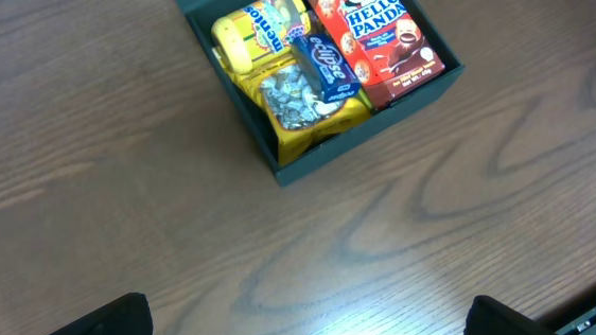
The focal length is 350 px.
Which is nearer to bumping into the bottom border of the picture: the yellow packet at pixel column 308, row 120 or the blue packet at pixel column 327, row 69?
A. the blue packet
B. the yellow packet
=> B.
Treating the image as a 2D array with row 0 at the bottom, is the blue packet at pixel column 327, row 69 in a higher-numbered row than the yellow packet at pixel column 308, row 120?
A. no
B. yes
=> B.
